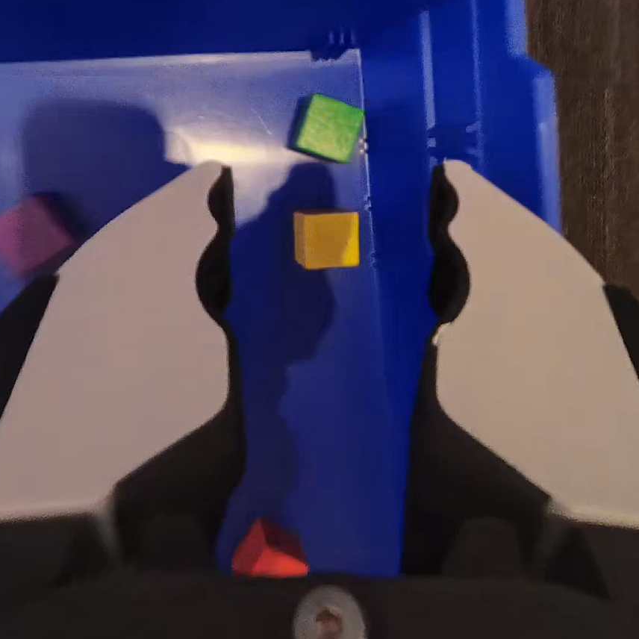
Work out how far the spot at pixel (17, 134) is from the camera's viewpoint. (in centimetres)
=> 20.0 centimetres.
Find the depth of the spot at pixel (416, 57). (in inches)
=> 7.1 inches.
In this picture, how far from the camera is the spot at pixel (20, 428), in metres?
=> 0.073 metres.
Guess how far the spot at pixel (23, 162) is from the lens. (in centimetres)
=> 20.3 centimetres.
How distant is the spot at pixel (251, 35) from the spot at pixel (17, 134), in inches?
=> 3.4 inches.
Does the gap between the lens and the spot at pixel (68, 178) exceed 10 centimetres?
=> Yes.
